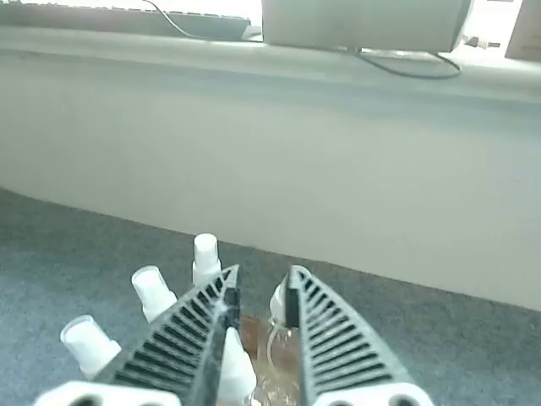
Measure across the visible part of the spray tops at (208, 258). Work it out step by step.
Actual size ≈ 1.9 cm
Opposite edges: (194, 258), (219, 258)
Size in pixels = 219 − 194 = 25 px
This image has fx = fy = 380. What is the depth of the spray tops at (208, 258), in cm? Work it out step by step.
Depth = focal length × actual size ÷ size in pixels = 380 × 1.9 ÷ 25 = 28.9 cm
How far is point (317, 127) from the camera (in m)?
0.426
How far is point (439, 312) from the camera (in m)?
0.435
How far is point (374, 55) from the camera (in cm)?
33.1
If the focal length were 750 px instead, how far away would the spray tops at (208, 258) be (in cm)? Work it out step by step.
Depth = focal length × actual size ÷ size in pixels = 750 × 1.9 ÷ 25 = 57.0 cm
